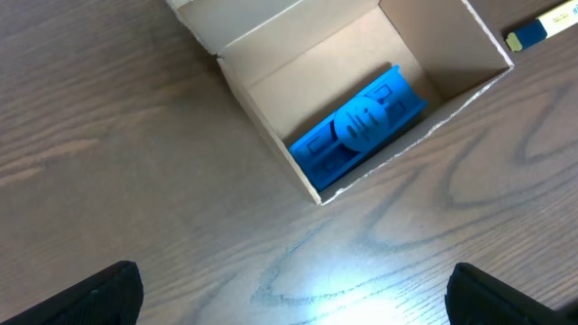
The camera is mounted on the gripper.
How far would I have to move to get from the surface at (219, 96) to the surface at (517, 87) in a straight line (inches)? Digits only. 12.8
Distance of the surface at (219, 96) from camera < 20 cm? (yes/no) No.
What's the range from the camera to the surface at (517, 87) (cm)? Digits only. 36.2
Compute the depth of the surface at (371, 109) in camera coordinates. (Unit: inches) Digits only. 12.7
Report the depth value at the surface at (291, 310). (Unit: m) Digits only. 0.330
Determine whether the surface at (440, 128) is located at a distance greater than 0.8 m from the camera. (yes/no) No.
